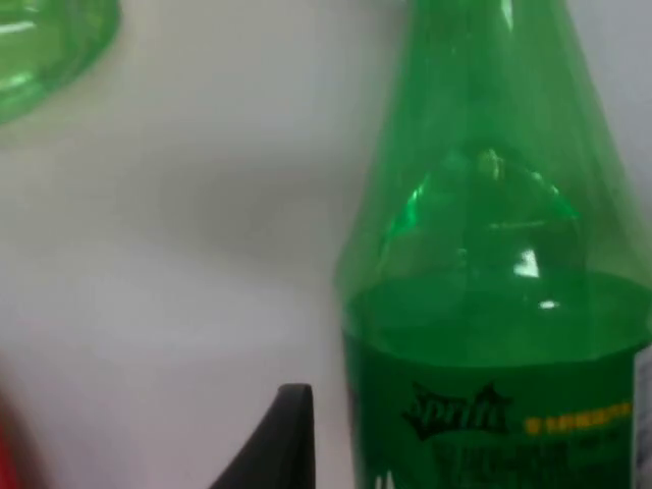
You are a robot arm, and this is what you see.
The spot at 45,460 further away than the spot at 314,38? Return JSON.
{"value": true}
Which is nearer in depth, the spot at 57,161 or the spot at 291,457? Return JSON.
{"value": "spot at 291,457"}
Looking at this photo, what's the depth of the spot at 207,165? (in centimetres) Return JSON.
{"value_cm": 15.7}
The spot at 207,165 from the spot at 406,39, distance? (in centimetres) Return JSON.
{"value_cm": 5.7}
